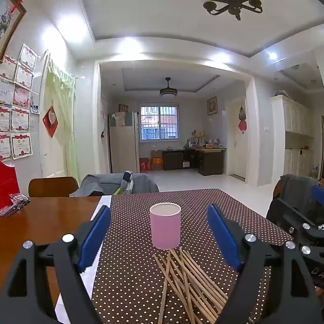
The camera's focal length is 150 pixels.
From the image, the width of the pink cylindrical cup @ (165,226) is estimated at 8 centimetres.
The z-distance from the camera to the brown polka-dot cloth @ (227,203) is 62 centimetres.
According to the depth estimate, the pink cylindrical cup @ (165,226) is 35 centimetres from the camera.
